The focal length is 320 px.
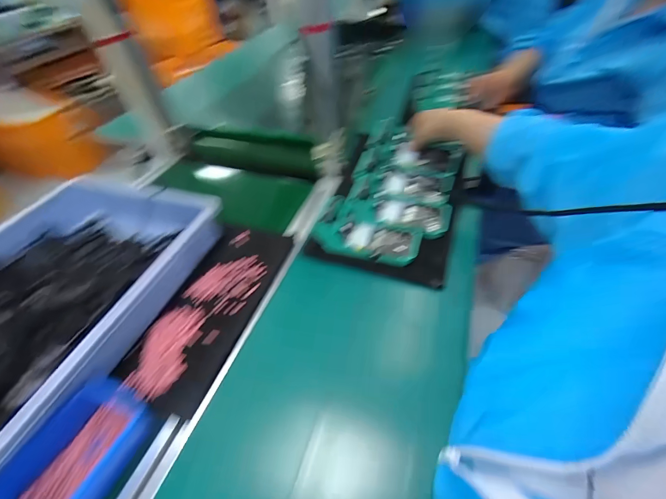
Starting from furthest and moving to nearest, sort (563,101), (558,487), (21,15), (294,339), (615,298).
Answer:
1. (21,15)
2. (294,339)
3. (563,101)
4. (615,298)
5. (558,487)

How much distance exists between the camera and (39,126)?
5.123ft

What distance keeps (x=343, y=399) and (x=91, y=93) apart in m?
2.099

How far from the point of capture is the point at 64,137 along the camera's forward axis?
1628 mm

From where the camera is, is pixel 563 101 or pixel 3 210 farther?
pixel 3 210

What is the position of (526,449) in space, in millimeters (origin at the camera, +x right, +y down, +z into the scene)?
(128, 133, 210)

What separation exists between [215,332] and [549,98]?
30.44 inches

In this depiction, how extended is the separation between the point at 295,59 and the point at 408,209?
32.95 inches

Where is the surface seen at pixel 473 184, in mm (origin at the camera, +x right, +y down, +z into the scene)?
(280, -130, 631)

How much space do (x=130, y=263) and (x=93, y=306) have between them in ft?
0.360

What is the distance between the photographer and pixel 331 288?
0.796m

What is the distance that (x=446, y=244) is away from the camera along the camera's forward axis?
539mm

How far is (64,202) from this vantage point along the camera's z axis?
598mm

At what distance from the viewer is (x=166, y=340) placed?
45.5 cm

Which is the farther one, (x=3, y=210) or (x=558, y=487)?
(x=3, y=210)

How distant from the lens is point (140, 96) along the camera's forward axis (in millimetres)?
773

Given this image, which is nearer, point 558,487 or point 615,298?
point 558,487

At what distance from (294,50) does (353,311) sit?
2.981ft

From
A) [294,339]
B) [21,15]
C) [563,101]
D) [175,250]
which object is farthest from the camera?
[21,15]

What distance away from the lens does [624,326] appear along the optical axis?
0.651ft

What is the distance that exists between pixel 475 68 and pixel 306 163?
2.977 ft

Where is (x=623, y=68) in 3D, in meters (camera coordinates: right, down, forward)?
(0.515, -0.322, 0.560)

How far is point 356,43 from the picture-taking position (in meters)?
1.076
